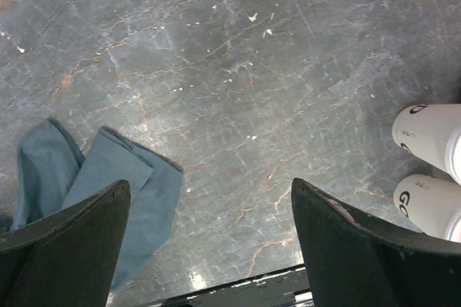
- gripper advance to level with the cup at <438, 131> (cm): 12
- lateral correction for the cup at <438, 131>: right
